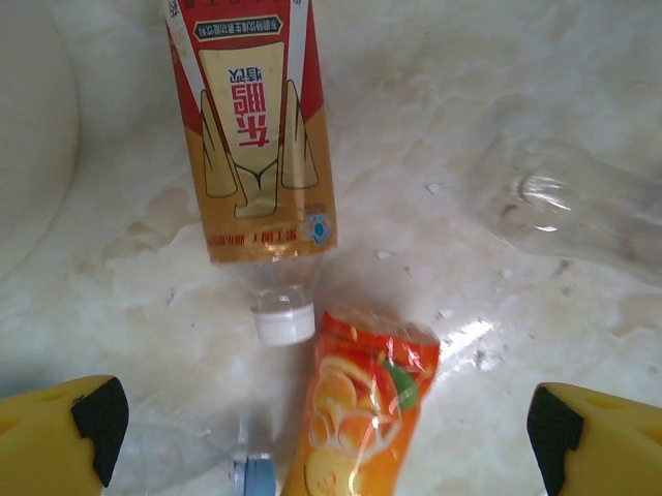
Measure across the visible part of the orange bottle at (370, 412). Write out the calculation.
Real span: about 5.5 cm
Endpoints: (307, 398), (416, 423)
Span in the image = sqrt((416 - 307)^2 + (423 - 398)^2) = 112 px
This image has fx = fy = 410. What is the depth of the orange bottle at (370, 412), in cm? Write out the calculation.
Depth = focal length * real span / span in the image = 410 * 5.5 / 112 = 20.1 cm
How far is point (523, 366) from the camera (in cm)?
26.2
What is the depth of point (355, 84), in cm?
23.9
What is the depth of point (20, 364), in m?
0.224
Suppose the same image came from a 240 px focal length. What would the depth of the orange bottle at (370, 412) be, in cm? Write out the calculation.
Depth = focal length * real span / span in the image = 240 * 5.5 / 112 = 11.8 cm
